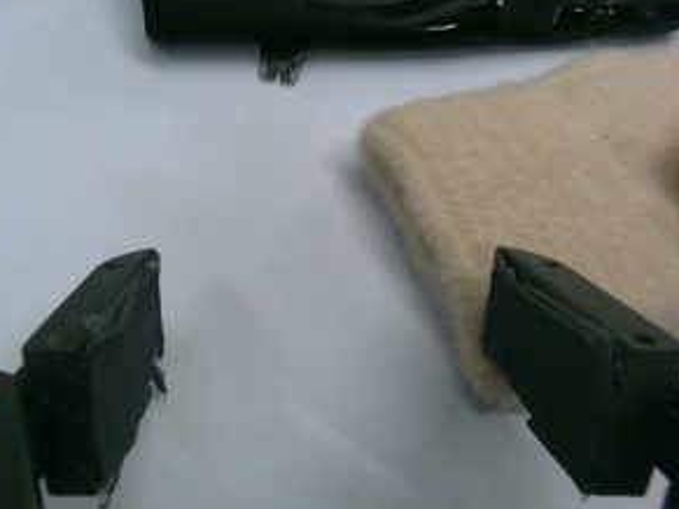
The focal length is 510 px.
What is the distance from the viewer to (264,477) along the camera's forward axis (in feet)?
0.307

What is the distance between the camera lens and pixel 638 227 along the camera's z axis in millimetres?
121

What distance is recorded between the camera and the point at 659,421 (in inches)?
2.69

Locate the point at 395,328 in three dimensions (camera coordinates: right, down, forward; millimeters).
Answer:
(12, 16, 116)

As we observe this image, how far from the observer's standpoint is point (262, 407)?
100 millimetres

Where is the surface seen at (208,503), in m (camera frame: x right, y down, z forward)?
(-0.024, 0.045, 0.089)

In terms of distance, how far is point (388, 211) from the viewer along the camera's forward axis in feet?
0.431

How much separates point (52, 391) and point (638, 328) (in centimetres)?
7.4

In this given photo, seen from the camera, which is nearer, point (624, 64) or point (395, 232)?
point (395, 232)

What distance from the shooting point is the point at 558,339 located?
0.247ft

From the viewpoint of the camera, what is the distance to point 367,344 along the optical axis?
0.369 feet

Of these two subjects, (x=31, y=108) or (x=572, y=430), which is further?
(x=31, y=108)

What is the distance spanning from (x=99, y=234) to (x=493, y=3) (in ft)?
0.473

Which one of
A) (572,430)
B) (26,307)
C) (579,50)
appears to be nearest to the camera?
(572,430)

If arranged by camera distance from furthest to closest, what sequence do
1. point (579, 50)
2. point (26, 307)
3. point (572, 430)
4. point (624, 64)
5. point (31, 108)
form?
1. point (579, 50)
2. point (624, 64)
3. point (31, 108)
4. point (26, 307)
5. point (572, 430)

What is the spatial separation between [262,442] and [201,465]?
12 millimetres

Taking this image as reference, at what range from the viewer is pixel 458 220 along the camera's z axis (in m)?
0.113

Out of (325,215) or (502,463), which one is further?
(325,215)

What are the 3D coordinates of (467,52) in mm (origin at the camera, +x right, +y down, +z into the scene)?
(42, -68, 175)

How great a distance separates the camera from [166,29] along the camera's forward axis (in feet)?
0.472

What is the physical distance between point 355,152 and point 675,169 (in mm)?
78

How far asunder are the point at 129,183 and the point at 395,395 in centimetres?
7.9
